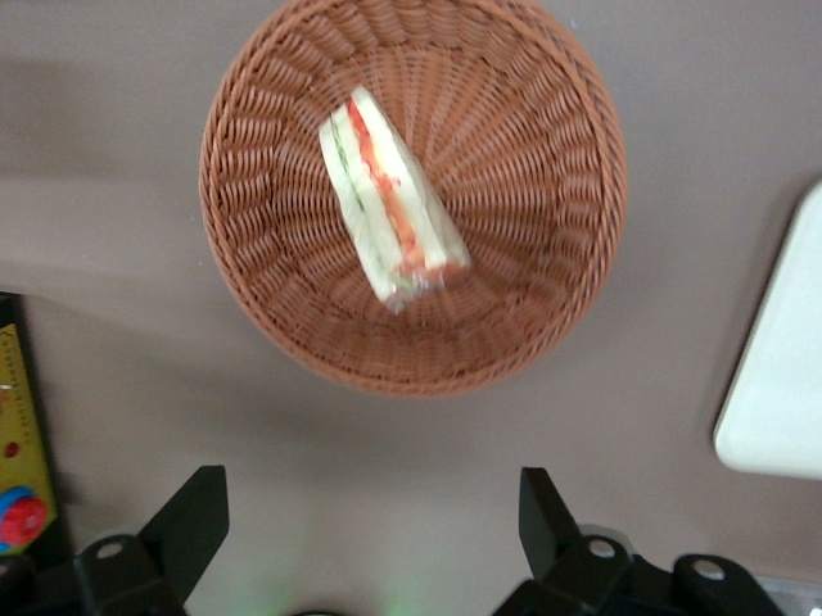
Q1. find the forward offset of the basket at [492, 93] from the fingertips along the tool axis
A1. About 0.216 meters, forward only.

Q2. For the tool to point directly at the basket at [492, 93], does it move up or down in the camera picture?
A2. Move the hand up.

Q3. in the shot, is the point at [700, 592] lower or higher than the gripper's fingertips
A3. The point at [700, 592] is lower in the shot.

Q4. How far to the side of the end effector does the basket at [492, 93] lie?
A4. That's 0.068 meters to the right.

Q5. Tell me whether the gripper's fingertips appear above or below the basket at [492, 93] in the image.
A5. In the image, the gripper's fingertips are below the basket at [492, 93].

